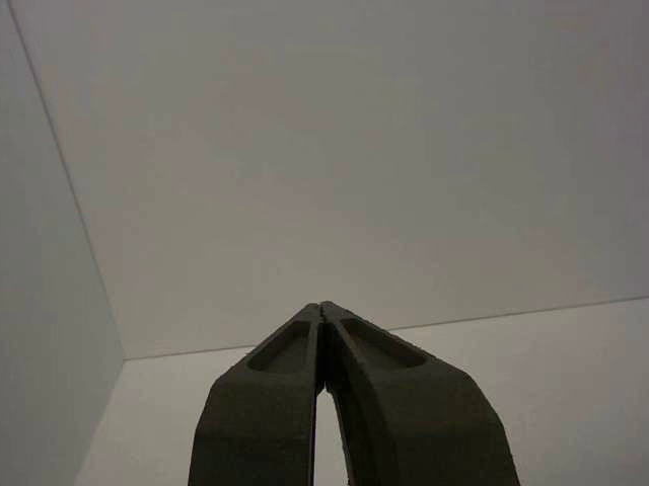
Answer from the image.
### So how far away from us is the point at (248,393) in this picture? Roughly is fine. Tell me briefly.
The point at (248,393) has a depth from the camera of 8 cm.

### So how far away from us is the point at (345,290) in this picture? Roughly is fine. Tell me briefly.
The point at (345,290) has a depth from the camera of 65 cm.

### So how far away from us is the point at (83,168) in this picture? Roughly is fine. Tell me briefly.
The point at (83,168) has a depth from the camera of 54 cm.

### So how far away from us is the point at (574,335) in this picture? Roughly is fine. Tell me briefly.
The point at (574,335) has a depth from the camera of 65 cm.

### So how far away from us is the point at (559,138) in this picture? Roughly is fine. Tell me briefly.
The point at (559,138) has a depth from the camera of 58 cm.

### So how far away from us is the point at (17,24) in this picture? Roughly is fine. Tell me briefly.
The point at (17,24) has a depth from the camera of 47 cm.

